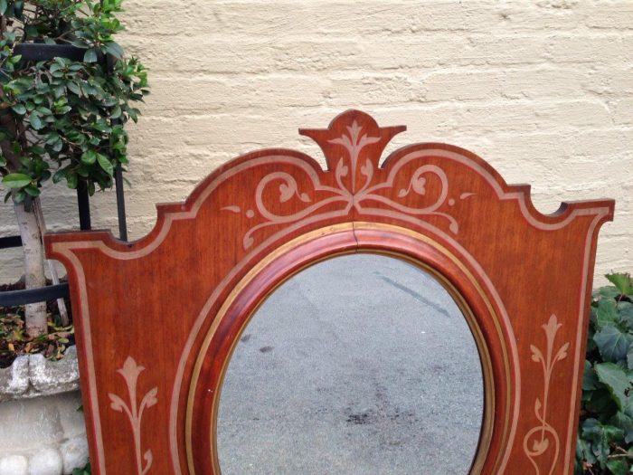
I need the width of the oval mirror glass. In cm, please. 32.4
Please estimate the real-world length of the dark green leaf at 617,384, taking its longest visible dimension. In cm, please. 8.7
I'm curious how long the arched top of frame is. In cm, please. 57.9
